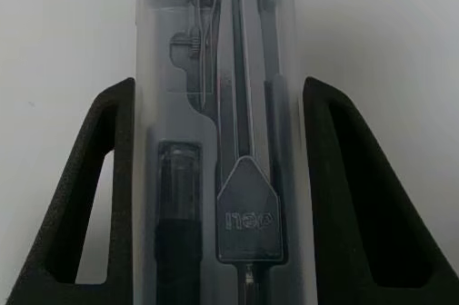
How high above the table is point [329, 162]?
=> It's 58mm up.
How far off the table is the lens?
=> The camera is at 148mm.
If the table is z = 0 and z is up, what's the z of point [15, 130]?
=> It's 0mm up.
